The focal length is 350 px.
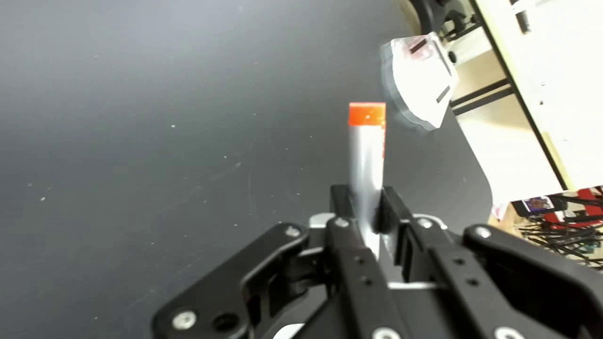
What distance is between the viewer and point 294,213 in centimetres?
40.0

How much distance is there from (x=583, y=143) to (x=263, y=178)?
2.05m

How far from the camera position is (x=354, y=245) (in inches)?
4.36

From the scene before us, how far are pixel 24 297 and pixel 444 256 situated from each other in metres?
0.27

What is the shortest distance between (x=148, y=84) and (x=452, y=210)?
0.56m

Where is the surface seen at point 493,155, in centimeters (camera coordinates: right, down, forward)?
(122.0, -10.0, 221.3)

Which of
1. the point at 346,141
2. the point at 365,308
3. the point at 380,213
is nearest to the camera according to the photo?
the point at 365,308

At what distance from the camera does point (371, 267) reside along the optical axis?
0.312 feet

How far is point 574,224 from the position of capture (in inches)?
109.69

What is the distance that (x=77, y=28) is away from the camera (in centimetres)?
29.9

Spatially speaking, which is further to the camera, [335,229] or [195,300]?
[335,229]

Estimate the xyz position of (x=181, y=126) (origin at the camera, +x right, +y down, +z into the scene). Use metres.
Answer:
(-0.118, -0.043, 0.335)

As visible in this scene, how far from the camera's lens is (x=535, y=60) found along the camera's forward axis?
1.70 metres

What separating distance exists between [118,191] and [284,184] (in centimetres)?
17.4

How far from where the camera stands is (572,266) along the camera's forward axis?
10.3 centimetres

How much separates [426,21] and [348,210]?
2331mm

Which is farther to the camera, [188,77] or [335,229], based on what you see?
[188,77]

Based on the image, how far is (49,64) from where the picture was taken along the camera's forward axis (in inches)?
10.89

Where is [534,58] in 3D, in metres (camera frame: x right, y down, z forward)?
(1.143, -0.557, 1.707)

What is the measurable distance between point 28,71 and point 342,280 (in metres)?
0.30

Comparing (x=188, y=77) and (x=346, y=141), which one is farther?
(x=346, y=141)

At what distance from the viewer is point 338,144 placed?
0.48 meters

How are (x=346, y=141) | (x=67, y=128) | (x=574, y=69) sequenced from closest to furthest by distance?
(x=67, y=128), (x=346, y=141), (x=574, y=69)
